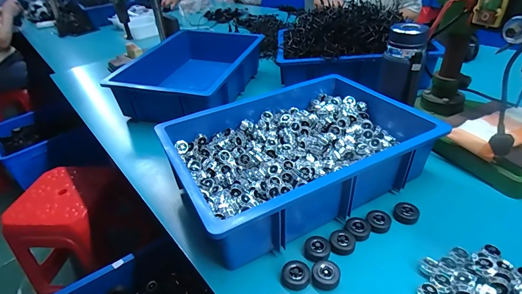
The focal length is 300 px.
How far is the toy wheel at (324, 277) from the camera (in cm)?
41.1
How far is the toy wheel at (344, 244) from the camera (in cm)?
45.1
